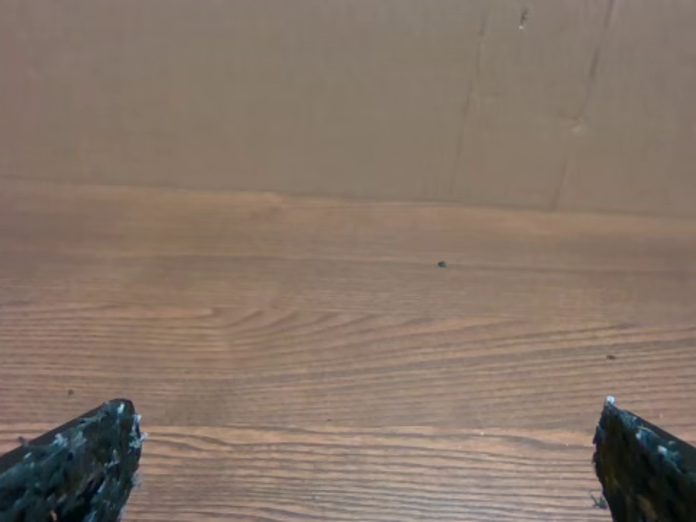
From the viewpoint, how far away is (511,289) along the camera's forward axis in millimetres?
451

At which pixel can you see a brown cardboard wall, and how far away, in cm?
(344, 87), 56.1 cm

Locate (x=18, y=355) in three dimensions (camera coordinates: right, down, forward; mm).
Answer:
(-232, 67, 344)

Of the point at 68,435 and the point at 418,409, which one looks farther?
the point at 418,409

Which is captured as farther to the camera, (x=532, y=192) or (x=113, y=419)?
(x=532, y=192)

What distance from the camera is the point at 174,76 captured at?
0.56m

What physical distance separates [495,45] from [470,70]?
0.04 meters

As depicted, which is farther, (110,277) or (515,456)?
(110,277)

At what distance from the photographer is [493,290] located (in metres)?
0.45

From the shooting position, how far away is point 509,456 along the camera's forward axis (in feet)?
0.94

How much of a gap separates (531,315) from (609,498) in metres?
0.35

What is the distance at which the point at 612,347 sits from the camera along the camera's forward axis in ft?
1.25

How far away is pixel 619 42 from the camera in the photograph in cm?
53.3

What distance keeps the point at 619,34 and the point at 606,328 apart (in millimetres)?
360

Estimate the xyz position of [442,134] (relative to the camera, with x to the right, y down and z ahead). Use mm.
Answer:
(120, -160, 587)

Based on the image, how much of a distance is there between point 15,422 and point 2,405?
0.02 meters

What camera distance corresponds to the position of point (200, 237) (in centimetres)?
50.7

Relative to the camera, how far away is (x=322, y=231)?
21.13 inches
